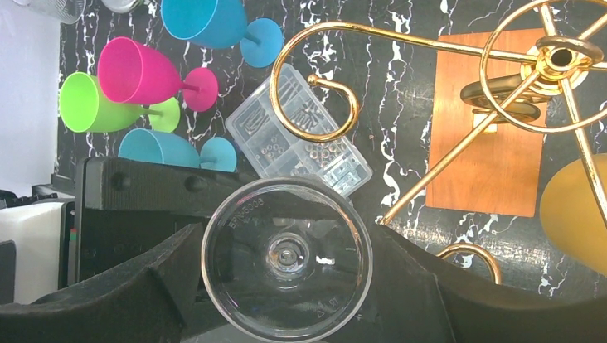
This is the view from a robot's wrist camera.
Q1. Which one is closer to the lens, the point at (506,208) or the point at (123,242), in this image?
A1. The point at (123,242).

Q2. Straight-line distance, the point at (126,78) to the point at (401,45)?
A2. About 0.384 m.

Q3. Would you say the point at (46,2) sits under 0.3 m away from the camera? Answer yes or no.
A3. No.

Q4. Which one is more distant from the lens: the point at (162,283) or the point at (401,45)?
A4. The point at (401,45).

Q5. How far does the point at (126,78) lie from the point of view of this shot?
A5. About 0.507 m.

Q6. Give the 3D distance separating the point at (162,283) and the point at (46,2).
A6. About 0.576 m.

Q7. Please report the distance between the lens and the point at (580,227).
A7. About 0.230 m.

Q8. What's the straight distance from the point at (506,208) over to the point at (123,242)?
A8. About 0.417 m.

